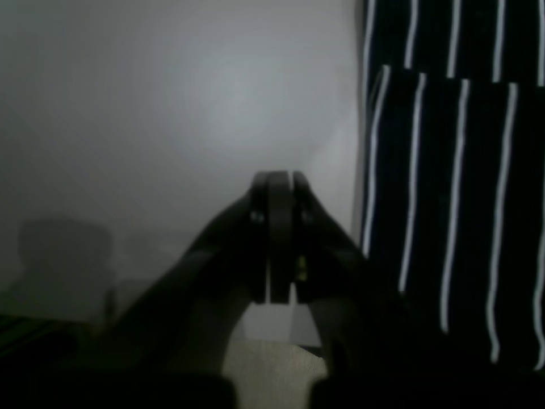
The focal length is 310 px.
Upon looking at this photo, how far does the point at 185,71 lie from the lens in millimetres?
202

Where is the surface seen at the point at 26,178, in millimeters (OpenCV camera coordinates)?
(-173, -18, 219)

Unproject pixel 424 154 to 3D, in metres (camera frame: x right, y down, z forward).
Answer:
(0.090, -0.030, 0.181)

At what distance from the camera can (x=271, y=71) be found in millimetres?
194

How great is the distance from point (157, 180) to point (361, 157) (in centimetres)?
13.2

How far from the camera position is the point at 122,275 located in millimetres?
209

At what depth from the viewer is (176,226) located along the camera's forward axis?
203mm

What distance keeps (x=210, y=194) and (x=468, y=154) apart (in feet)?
0.518

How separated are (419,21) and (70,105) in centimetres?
23.2

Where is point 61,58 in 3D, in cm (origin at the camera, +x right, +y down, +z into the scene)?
(-14.6, -10.1, 21.5)

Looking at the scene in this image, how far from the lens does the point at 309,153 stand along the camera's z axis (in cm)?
19.1

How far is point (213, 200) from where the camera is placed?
7.87 inches

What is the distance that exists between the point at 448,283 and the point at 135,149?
21.4cm

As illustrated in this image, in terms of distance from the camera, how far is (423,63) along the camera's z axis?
7.16 inches

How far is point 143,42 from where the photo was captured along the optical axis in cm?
20.7

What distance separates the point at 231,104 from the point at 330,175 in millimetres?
78

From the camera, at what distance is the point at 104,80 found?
0.210 meters

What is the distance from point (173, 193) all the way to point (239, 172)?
4.6 centimetres
